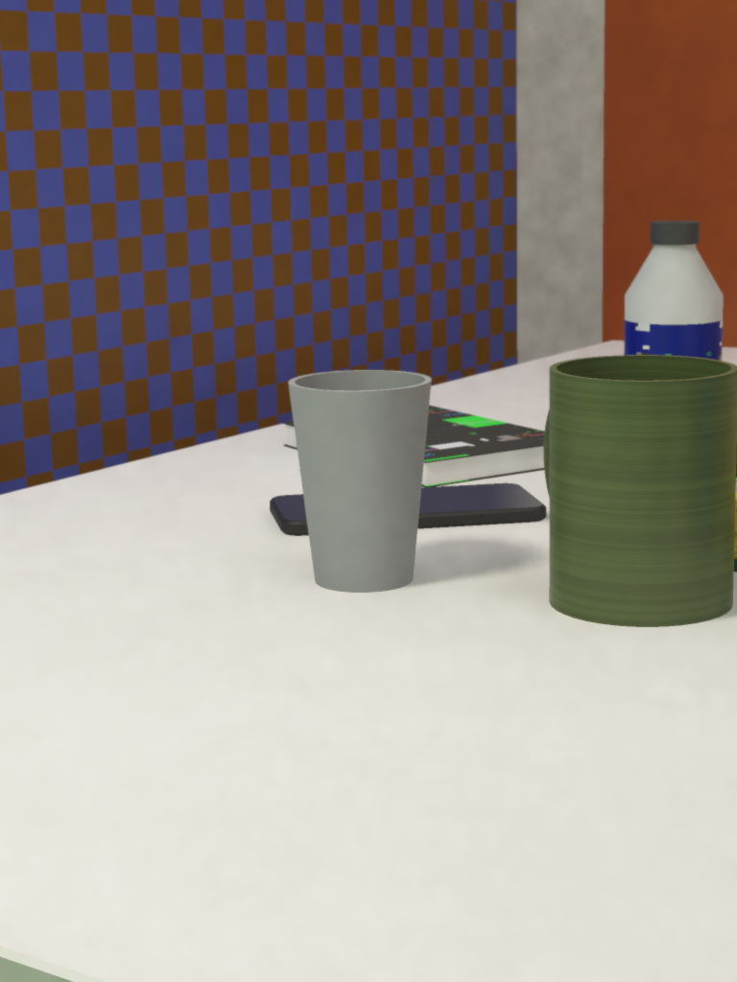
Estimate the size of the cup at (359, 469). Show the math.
Physical size ~ 11.1 cm
Edges: (359, 370), (359, 592)
Apparent size = 592 - 370 = 222 px
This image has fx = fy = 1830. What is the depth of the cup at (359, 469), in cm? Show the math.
Depth = focal length * physical size / apparent size = 1830 * 11.1 / 222 = 91.5 cm
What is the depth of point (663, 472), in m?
0.778
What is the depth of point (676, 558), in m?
0.787
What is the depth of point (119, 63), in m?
1.304
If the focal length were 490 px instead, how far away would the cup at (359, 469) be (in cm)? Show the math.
Depth = focal length * physical size / apparent size = 490 * 11.1 / 222 = 24.5 cm
